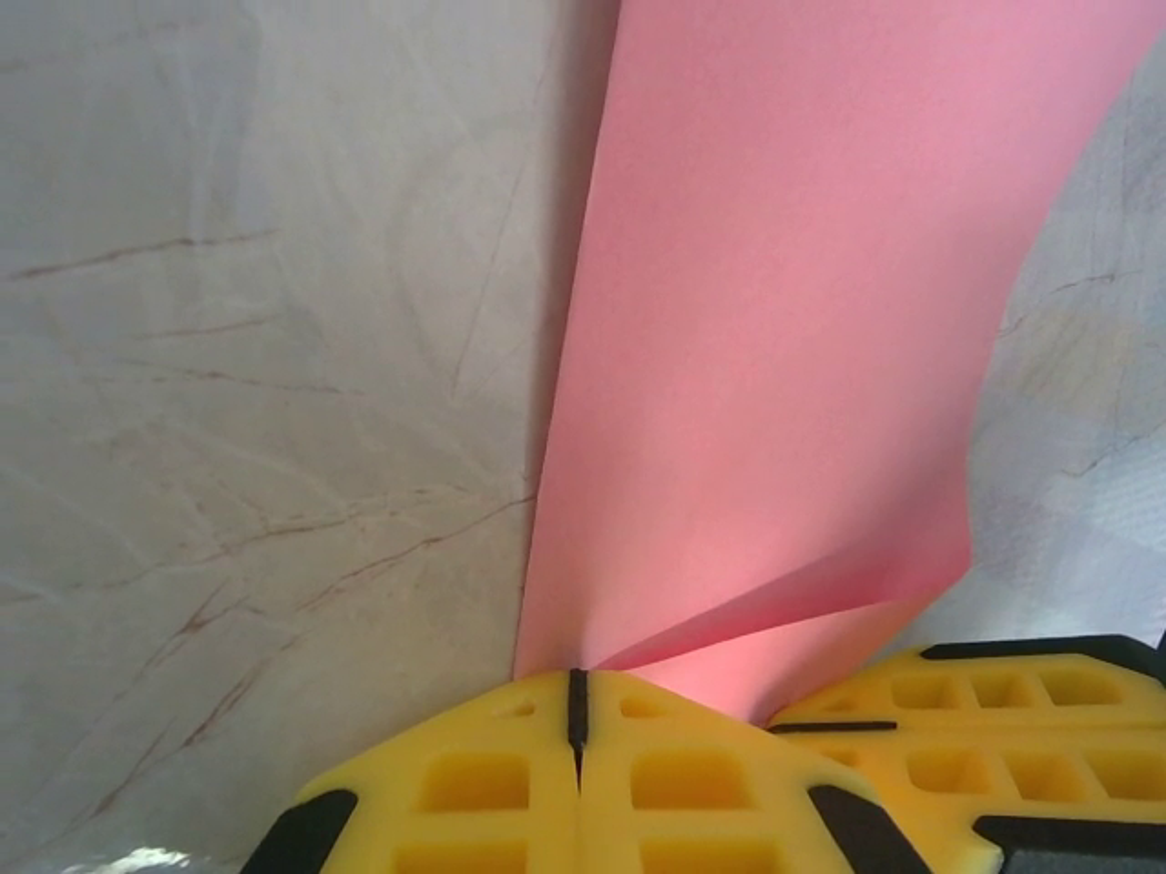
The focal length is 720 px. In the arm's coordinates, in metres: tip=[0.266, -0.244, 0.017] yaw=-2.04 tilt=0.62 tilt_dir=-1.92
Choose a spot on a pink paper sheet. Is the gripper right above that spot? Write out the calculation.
Pink paper sheet: at (828, 177)
Spot straight below the gripper: (569, 700)
Error right in the image ≈ 0.038 m
Error up in the image ≈ 0.064 m
Image right, in the arm's axes = (cos(yaw), sin(yaw)) = (cos(-2.04), sin(-2.04)) = (-0.452, -0.892)
Image up, in the arm's axes = (-sin(yaw), cos(yaw)) = (0.892, -0.452)
Move = error right × image right + error up × image up = 0.038 × (-0.452, -0.892) + 0.064 × (0.892, -0.452) = (0.040, -0.063) m
Goal = tip + move = (0.266, -0.244) + (0.040, -0.063) = (0.306, -0.307) m
Distance to move = √(0.040² + (-0.063)²) = 0.075 m
Lined up (within 0.02 m)? 0.075 ≥ 0.02, so no
